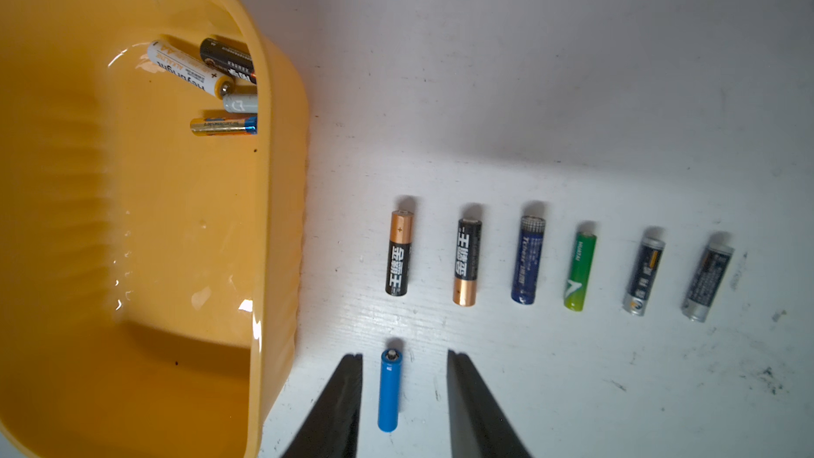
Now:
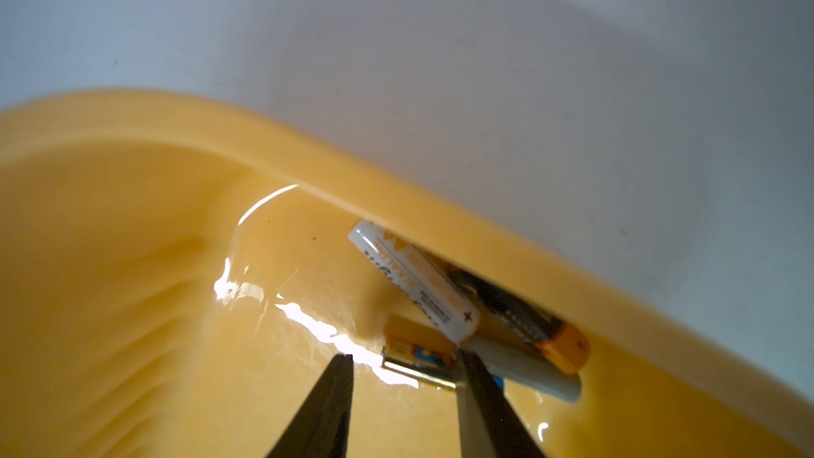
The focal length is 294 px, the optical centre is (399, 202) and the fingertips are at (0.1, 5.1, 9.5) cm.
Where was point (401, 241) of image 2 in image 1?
[170, 49]
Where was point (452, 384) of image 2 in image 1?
[231, 128]
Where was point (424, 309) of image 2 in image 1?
[192, 80]
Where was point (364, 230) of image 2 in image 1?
[153, 50]
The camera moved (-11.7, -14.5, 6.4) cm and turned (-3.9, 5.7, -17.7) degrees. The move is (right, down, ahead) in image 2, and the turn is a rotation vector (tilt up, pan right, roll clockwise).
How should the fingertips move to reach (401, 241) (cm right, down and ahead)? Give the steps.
Same point in image 1: (170, 49)
Lens distortion: small
With the camera's turn undone = (170, 49) rotated by (3.9, -5.7, 17.7) degrees = (177, -68)
Shift in y = -68 − 241 = -309 px
Pixels from centre = -68 − 202 = -270 px
Depth = (focal length × move down − pixels from centre × move ahead) / shift = (294 × (-14.5) − (-270) × 6.4) / (-309) = (-4263 − (-1728)) / (-309) = -2535 / (-309) = 8.2 cm
Right of the camera = (x − centre x) × depth / focal length = (401 − 399) × 8.2 / 294 = 0.1 cm
Down from the camera = (y − centre y) × depth / focal length = (241 − 202) × 8.2 / 294 = 1.1 cm
Offset = (right, down, depth) − fingertips = (0.1, 1.1, 8.2) − (0.1, 5.1, 9.5) = (0.0, -4.0, -1.3) cm
Between the fingers? no
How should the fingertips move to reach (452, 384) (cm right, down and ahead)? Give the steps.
Same point in image 1: (231, 128)
Lens distortion: small
With the camera's turn undone = (231, 128) rotated by (3.9, -5.7, 17.7) degrees = (222, 44)
Shift in y = 44 − 384 = -340 px
Pixels from centre = 44 − 202 = -158 px
Depth = (focal length × move down − pixels from centre × move ahead) / shift = (294 × (-14.5) − (-158) × 6.4) / (-340) = (-4263 − (-1011.2)) / (-340) = -3251.8 / (-340) = 9.6 cm
Right of the camera ≈ 1.7 cm
Down from the camera ≈ 5.5 cm
Offset = (right, down, depth) − fingertips = (1.7, 5.5, 9.6) − (0.1, 5.1, 9.5) = (1.6, 0.4, 0.1) cm
Between the fingers? yes
